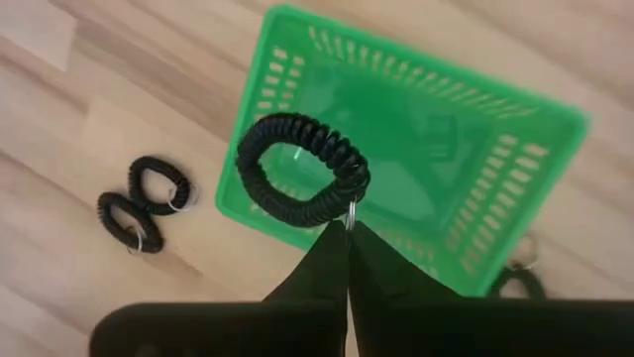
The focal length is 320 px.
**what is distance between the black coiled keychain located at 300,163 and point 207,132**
roughly 72 mm

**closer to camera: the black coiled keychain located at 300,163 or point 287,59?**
Going with point 287,59.

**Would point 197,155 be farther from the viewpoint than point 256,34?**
yes

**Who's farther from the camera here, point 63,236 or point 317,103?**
Looks like point 63,236.

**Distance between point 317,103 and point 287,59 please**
roughly 41 mm

